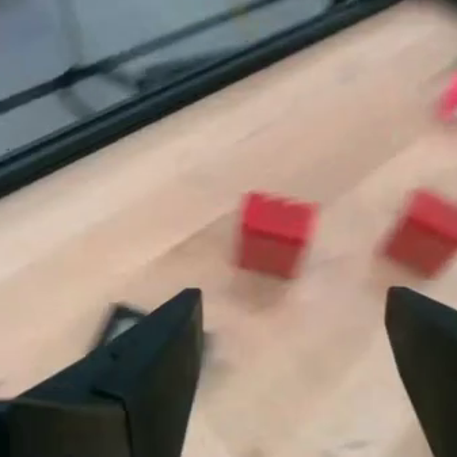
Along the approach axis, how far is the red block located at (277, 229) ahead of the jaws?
15.2 cm.
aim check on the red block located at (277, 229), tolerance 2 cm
No.
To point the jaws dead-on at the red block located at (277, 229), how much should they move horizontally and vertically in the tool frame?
Right: 0.5 cm / down: 3.8 cm.
